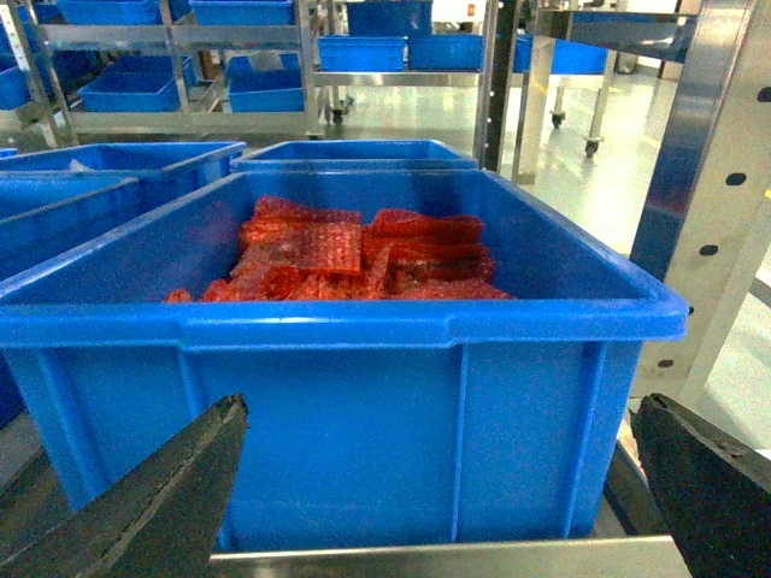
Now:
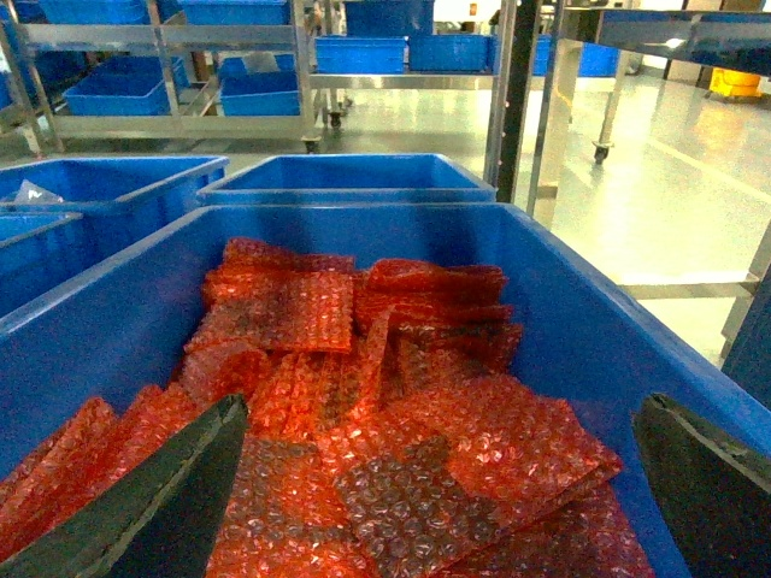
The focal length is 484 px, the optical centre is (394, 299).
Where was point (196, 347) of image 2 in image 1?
[240, 272]
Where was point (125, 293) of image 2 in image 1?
[191, 223]
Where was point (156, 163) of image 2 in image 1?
[182, 147]
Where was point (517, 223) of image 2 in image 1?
[495, 184]
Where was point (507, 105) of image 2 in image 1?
[492, 93]
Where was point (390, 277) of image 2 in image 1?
[391, 223]
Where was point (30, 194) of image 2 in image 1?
[79, 170]
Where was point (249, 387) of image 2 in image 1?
[284, 293]
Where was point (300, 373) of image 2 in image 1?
[322, 286]
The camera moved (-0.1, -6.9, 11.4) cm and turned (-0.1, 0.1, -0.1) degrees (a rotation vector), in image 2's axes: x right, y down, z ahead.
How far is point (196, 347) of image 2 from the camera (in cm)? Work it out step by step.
In image 1: (240, 272)
Lens distortion: small
Without the rotation = (240, 272) rotated by (0.1, -0.1, 0.1) degrees = (239, 271)
Parallax in y = 271 - 347 = -76 px
Pixels from centre = 271 - 299 = -28 px
Depth = (focal length * move down - pixels from centre * move ahead) / parallax = (484 * (-6.9) - (-28) * 11.4) / (-76) = (-3339.6 - (-319.2)) / (-76) = -3020.4 / (-76) = 39.7 cm
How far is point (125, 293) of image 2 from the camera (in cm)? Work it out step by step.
In image 1: (191, 223)
Lens distortion: small
Without the rotation = (191, 223) rotated by (0.1, -0.1, 0.1) degrees = (190, 222)
Parallax in y = 222 - 293 = -71 px
Pixels from centre = 222 - 299 = -77 px
Depth = (focal length * move down - pixels from centre * move ahead) / parallax = (484 * (-6.9) - (-77) * 11.4) / (-71) = (-3339.6 - (-877.8)) / (-71) = -2461.8 / (-71) = 34.7 cm
